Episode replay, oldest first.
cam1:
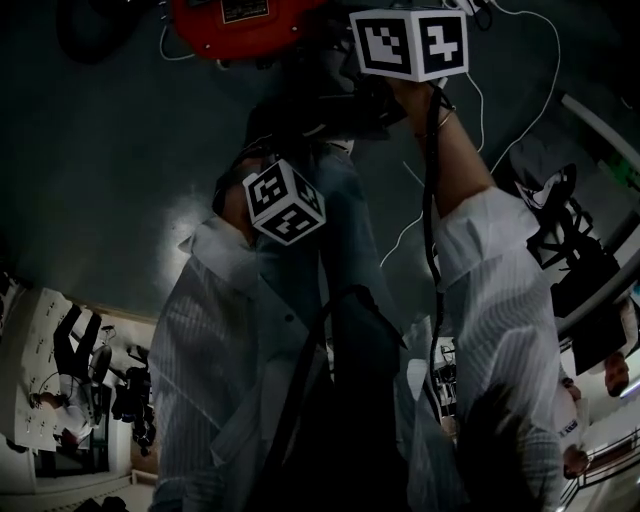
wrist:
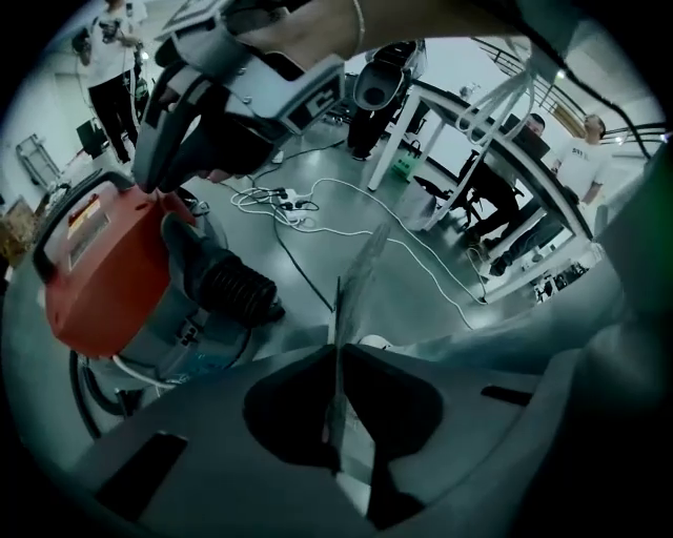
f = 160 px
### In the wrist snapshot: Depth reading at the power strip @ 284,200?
Approx. 72.4 centimeters.

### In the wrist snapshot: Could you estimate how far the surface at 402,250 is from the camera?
Approx. 80.7 centimeters.

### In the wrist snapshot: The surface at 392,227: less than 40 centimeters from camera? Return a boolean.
False

